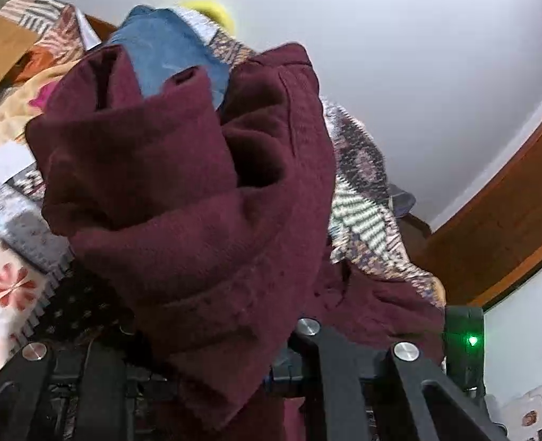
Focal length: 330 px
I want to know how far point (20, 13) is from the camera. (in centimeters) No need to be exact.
About 55 cm.

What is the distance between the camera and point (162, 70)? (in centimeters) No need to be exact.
About 29 cm.

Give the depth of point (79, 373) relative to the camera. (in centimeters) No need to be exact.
About 6 cm.

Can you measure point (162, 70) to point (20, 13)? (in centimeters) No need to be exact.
About 73 cm.

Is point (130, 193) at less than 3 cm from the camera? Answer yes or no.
No.

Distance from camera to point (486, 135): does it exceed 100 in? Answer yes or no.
No.

